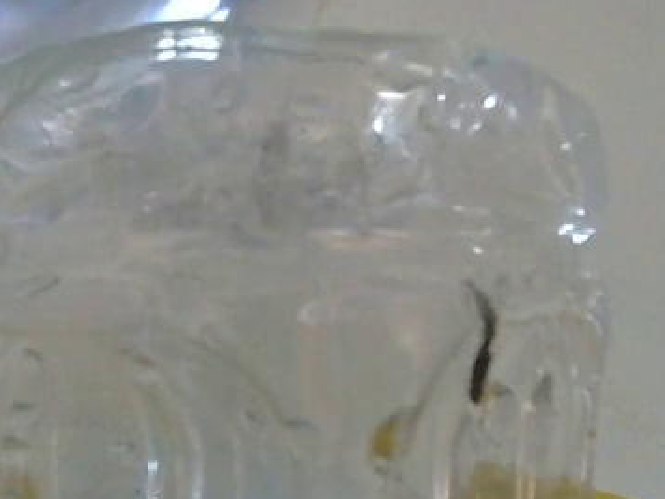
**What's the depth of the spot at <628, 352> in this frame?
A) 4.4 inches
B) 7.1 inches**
B

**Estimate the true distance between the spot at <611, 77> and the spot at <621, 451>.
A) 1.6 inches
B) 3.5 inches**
B

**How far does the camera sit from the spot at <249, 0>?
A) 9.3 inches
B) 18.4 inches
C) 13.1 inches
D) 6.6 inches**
D

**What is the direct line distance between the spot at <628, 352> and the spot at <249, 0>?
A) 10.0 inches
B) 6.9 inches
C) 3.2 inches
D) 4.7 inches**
D

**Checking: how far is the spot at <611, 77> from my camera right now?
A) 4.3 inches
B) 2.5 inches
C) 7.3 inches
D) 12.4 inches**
C

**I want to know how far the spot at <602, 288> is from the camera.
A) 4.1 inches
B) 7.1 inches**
B

